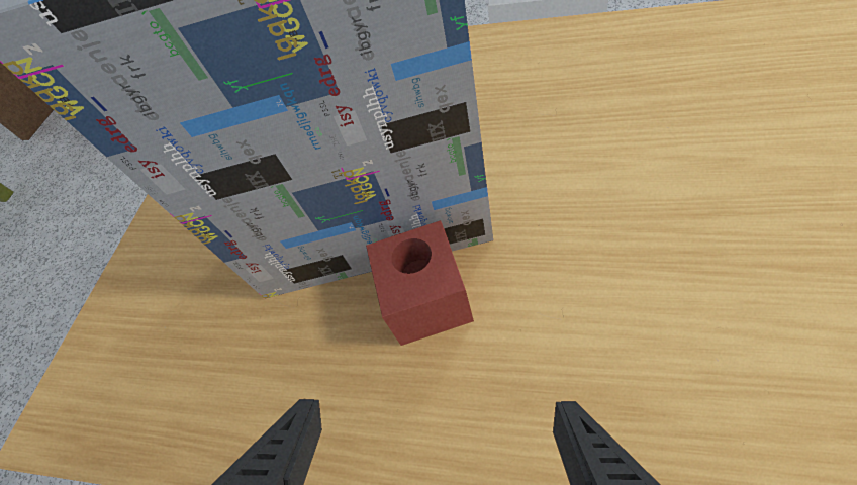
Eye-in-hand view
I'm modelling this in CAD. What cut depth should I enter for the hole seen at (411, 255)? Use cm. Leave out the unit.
3.1
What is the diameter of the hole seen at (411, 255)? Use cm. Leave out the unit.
2.9
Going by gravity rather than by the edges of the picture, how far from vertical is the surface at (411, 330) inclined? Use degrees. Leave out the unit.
0
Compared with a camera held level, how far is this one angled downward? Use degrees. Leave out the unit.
55
